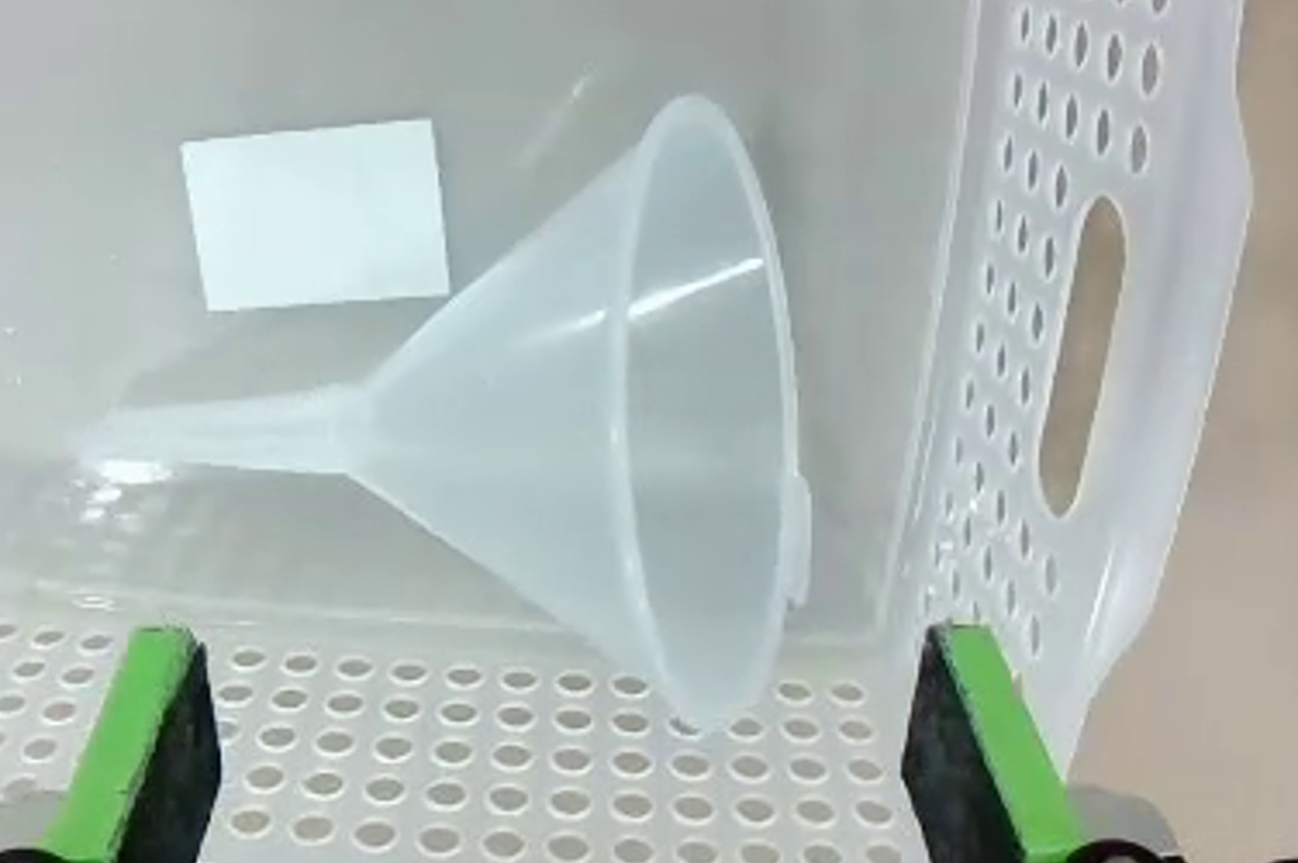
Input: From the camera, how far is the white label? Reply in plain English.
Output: I'd estimate 24.6 cm.
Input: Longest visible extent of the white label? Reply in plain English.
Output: I'd put the white label at 5.0 cm.
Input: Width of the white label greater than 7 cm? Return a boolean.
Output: false
